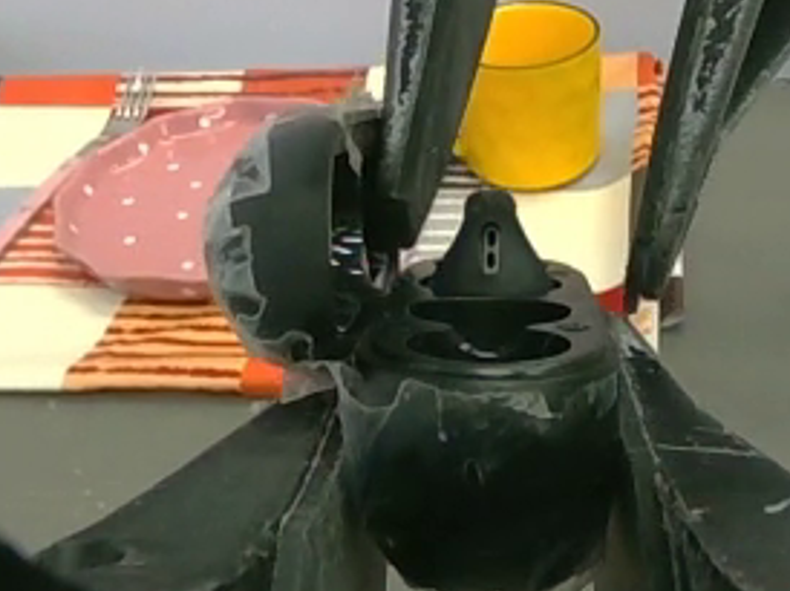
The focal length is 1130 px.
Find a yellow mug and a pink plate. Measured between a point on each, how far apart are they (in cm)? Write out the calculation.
Yellow mug: pixel (534, 108), depth ~ 63.6 cm
Pink plate: pixel (131, 203), depth ~ 68.7 cm
Gap across the image ~ 25.0 cm
Depth gap = 68.7 - 63.6 = 5.1 cm
Straight-line distance = sqrt(gap across the image**2 + depth gap**2) = sqrt(25.0**2 + 5.1**2) = 25.5 cm
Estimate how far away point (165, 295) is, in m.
0.61
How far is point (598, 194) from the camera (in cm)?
65.5
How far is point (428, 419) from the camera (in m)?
0.09
